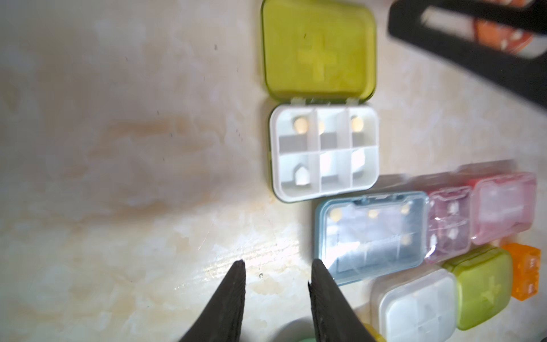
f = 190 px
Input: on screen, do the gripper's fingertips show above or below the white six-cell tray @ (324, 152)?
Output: below
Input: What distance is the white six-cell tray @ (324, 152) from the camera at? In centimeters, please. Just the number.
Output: 15.9
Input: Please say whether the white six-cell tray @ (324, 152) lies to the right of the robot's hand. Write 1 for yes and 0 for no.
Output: 1
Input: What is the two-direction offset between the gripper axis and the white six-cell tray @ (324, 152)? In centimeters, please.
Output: 4.2 to the right, 2.6 up
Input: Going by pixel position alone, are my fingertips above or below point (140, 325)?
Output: above
